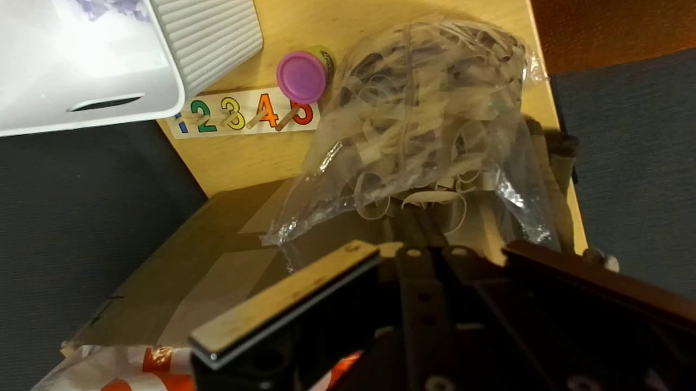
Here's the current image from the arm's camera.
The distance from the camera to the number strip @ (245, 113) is 47.9 cm.
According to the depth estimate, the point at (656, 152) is 111.0 cm from the camera.
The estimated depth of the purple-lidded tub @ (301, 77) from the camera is 38.5 cm.
